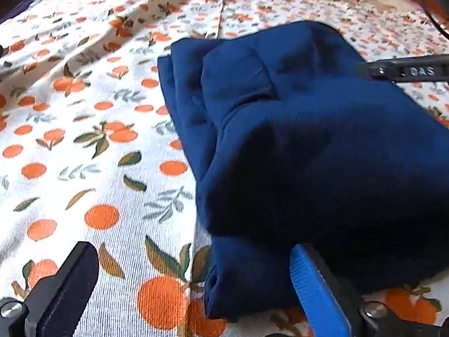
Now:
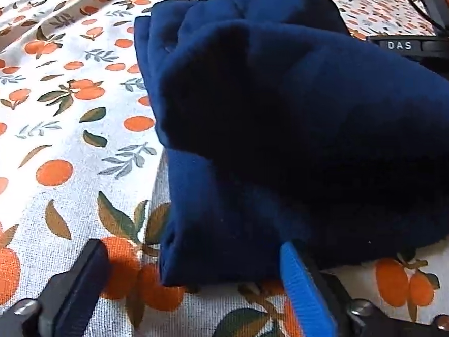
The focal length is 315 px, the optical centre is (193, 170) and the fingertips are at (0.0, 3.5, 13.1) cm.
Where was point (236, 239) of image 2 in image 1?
[268, 277]
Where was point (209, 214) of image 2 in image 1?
[244, 255]
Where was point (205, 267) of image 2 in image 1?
[243, 301]
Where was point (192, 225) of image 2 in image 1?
[231, 266]
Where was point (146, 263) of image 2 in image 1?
[194, 299]
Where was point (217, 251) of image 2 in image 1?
[254, 288]
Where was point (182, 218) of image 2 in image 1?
[222, 259]
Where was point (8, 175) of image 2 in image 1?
[56, 217]
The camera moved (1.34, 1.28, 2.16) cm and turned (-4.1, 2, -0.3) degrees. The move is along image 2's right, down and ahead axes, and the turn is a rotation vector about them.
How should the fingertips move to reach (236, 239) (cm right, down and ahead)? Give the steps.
Same point in image 1: (268, 277)
Lens distortion: too large to triangulate
Depth by eye ~ 11.8 cm
Right of the camera = (x - centre x) * depth / focal length = (236 - 193) * 11.8 / 315 = 1.6 cm
Down from the camera = (y - centre y) * depth / focal length = (239 - 170) * 11.8 / 315 = 2.6 cm
From the fingertips = (right, down, depth) - fingertips = (1.6, 2.6, 11.8) - (0.0, 3.5, 13.1) = (1.6, -0.9, -1.3) cm
Between the fingers? maybe
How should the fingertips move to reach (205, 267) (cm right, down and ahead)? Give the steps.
Same point in image 1: (243, 301)
Lens distortion: too large to triangulate
Depth by eye ~ 11.5 cm
Right of the camera = (x - centre x) * depth / focal length = (205 - 193) * 11.5 / 315 = 0.4 cm
Down from the camera = (y - centre y) * depth / focal length = (267 - 170) * 11.5 / 315 = 3.5 cm
From the fingertips = (right, down, depth) - fingertips = (0.4, 3.5, 11.5) - (0.0, 3.5, 13.1) = (0.4, 0.0, -1.6) cm
Between the fingers? yes
